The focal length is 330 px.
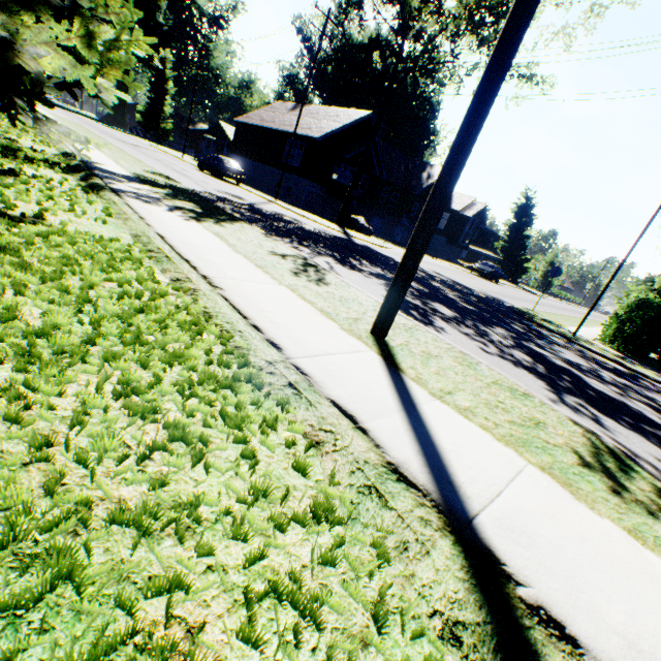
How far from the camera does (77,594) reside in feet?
3.37

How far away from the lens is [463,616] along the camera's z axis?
133 centimetres

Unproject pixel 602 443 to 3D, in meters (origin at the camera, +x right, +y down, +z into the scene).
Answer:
(2.87, 1.19, 3.48)

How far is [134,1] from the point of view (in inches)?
2281

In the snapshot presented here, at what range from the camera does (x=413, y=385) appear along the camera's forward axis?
3.12 metres

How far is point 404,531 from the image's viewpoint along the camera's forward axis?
158 cm

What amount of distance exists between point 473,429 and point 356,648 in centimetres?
195

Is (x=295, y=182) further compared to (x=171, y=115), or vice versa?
(x=171, y=115)

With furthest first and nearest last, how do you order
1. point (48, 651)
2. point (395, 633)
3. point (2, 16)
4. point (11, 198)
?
1. point (11, 198)
2. point (2, 16)
3. point (395, 633)
4. point (48, 651)

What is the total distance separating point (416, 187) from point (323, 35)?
70.2 ft

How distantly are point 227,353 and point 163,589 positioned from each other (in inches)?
66.8

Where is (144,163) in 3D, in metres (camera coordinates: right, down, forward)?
(-7.88, -7.05, 13.97)

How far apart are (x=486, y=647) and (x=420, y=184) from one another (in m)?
44.3

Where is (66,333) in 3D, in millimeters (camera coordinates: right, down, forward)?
(-1717, 17, 2150)

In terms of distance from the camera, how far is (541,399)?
4.11m

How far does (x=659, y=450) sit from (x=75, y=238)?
748cm

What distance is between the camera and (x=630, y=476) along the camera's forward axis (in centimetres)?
299

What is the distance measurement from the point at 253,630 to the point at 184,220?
6573 millimetres

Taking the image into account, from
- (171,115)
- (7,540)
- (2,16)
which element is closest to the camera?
(7,540)

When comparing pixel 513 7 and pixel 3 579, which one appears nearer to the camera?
pixel 3 579

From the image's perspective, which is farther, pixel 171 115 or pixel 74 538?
pixel 171 115

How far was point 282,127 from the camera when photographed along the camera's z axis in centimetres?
3284

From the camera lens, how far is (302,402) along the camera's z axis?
2256mm
